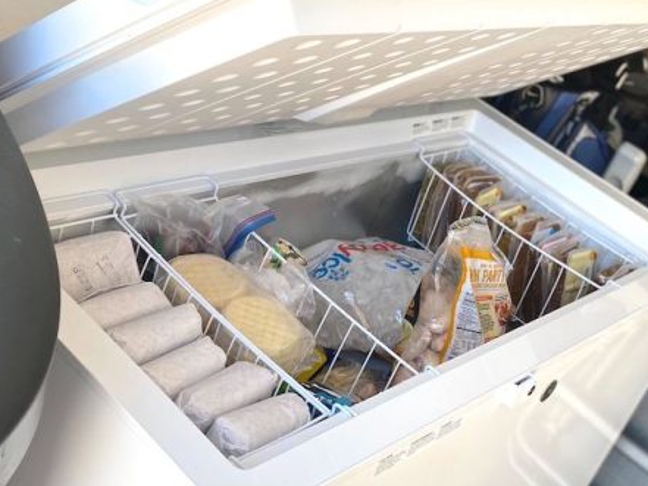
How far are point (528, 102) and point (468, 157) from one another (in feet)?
1.69

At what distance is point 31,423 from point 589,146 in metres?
1.71

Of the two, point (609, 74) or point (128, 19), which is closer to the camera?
point (128, 19)

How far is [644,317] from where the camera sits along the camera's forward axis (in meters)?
1.52

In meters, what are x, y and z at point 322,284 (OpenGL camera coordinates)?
(0.00, -0.06, -1.51)

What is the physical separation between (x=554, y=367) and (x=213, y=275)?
0.48m

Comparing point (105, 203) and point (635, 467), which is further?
point (635, 467)

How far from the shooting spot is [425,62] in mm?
1248

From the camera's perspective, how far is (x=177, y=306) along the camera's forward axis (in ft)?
3.87

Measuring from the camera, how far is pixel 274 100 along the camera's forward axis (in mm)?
1243

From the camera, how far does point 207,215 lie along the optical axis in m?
1.36

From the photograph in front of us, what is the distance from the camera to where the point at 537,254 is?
168 centimetres

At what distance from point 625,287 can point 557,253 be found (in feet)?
0.63

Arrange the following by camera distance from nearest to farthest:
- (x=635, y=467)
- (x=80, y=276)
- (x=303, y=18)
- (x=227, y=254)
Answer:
(x=303, y=18) → (x=80, y=276) → (x=227, y=254) → (x=635, y=467)

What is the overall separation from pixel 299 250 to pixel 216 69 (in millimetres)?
707

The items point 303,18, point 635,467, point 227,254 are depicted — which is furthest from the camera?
point 635,467

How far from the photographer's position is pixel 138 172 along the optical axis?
1.28 metres

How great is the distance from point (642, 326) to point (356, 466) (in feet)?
2.49

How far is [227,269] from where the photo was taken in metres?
1.31

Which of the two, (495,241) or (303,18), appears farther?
(495,241)

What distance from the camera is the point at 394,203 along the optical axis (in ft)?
5.92

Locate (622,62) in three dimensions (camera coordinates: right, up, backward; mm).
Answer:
(718, 435, -2308)

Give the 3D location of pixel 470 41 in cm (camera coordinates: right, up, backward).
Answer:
(18, 24, -117)
